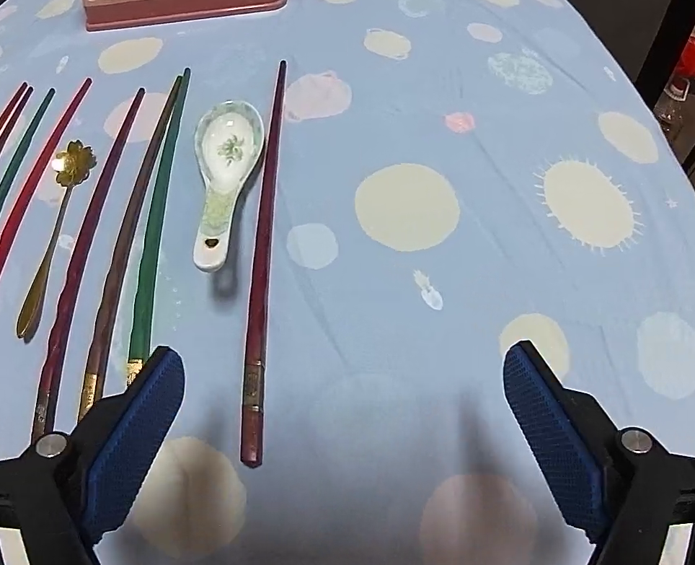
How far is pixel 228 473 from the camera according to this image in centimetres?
14.9

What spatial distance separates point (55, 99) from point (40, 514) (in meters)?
0.301

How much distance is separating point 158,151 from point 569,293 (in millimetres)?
226

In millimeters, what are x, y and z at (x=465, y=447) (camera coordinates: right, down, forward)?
(44, 63, 158)

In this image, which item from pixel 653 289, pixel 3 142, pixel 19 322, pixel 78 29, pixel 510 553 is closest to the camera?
pixel 510 553

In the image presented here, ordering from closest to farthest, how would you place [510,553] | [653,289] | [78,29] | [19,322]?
[510,553]
[19,322]
[653,289]
[78,29]

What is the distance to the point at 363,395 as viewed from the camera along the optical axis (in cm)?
16.7

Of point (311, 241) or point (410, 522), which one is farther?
point (311, 241)

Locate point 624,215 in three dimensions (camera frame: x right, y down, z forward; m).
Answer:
(0.159, -0.034, 0.218)

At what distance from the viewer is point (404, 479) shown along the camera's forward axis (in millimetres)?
151

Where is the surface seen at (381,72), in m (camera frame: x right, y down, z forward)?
(0.022, -0.134, 0.265)

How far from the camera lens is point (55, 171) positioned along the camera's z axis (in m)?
0.216

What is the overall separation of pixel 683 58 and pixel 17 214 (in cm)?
150.5

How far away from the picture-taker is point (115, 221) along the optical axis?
7.92 inches

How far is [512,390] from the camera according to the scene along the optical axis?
115 millimetres

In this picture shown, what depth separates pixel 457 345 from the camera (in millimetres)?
178

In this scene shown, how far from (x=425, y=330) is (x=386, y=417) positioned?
0.040 meters

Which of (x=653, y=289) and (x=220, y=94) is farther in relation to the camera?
(x=220, y=94)

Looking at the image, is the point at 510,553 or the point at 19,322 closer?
the point at 510,553

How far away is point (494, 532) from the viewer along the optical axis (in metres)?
0.140

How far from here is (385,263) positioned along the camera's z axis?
0.196m

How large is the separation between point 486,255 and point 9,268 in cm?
24.1
